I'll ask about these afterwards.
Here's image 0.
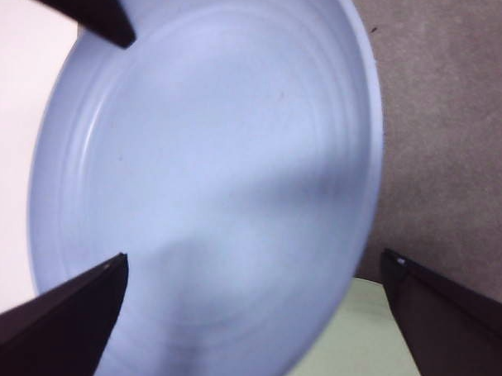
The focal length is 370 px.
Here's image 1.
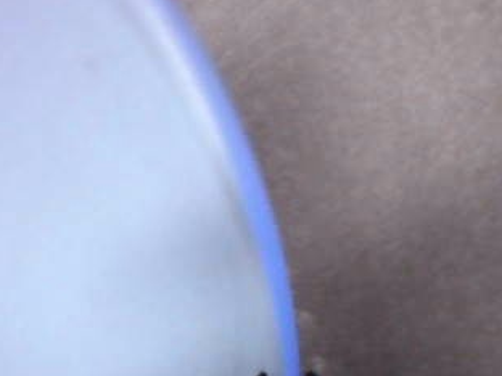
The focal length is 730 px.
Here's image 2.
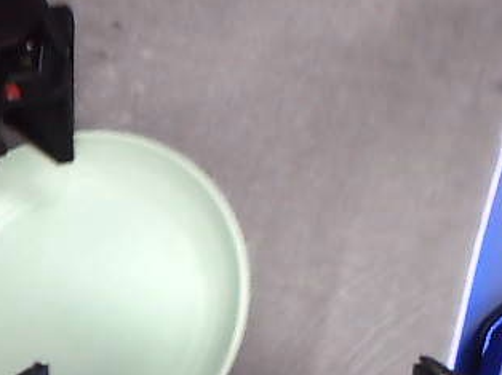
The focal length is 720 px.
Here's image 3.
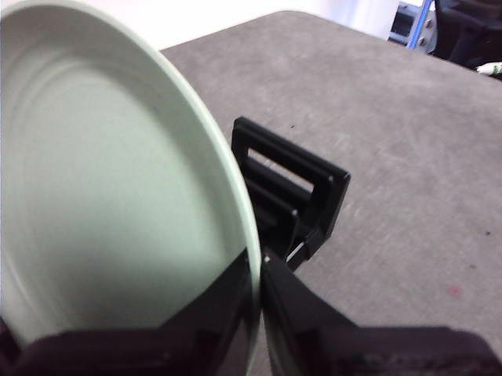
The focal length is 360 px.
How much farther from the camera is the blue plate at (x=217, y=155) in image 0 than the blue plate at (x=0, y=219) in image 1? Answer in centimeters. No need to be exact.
4 centimetres
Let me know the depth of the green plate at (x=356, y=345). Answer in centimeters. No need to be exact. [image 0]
about 31 centimetres
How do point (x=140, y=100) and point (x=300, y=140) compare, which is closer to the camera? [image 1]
point (x=140, y=100)
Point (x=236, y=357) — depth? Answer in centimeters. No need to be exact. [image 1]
about 13 centimetres
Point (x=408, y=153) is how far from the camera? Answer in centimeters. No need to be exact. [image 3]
about 44 centimetres
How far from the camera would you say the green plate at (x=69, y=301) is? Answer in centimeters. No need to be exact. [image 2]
about 40 centimetres
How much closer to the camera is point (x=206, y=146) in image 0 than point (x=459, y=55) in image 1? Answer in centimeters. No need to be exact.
10 centimetres
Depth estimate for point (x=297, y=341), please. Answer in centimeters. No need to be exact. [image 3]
about 7 centimetres
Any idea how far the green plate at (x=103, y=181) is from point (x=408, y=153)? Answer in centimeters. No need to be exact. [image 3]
about 39 centimetres
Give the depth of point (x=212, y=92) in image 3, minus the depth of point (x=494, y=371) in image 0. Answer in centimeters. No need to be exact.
45 centimetres
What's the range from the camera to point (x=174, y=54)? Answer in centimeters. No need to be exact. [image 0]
about 21 centimetres
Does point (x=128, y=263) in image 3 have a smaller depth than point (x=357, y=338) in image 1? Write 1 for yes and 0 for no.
1
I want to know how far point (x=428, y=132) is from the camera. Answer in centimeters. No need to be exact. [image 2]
about 41 centimetres
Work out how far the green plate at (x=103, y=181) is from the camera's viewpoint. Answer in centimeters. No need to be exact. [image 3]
about 15 centimetres
